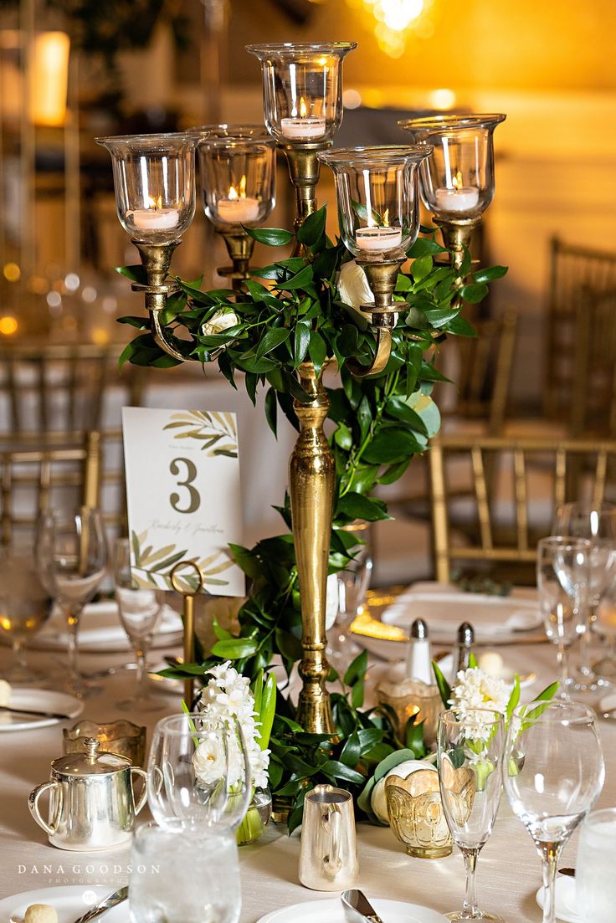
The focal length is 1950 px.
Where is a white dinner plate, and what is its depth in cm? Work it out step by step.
Pixel: (103, 629)
Edge pixels: (28, 643), (180, 626)
Size in the image = sqrt((180 - 28)^2 + (643 - 626)^2) = 153 px
Real size ≈ 19.5 cm
Distance from the camera = focal length * real size / size in the image = 1950 * 19.5 / 153 = 248.5 cm
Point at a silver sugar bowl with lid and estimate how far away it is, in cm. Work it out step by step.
Pixel: (89, 799)
Edge pixels: (48, 836), (130, 763)
Size in the image = sqrt((130 - 48)^2 + (836 - 763)^2) = 110 px
Real size ≈ 9.9 cm
Distance from the camera = focal length * real size / size in the image = 1950 * 9.9 / 110 = 175.5 cm
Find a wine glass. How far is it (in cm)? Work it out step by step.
Pixel: (73, 573)
Edge pixels: (69, 514), (79, 697)
Size in the image = sqrt((79 - 69)^2 + (697 - 514)^2) = 183 px
Real size ≈ 21.6 cm
Distance from the camera = focal length * real size / size in the image = 1950 * 21.6 / 183 = 230.2 cm
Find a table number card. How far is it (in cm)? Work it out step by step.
Pixel: (183, 495)
Edge pixels: (171, 411), (194, 584)
Size in the image = sqrt((194 - 171)^2 + (584 - 411)^2) = 175 px
Real size ≈ 17.8 cm
Distance from the camera = focal length * real size / size in the image = 1950 * 17.8 / 175 = 198.3 cm
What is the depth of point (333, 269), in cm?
177.2
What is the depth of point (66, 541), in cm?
230.0
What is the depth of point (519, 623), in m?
2.504
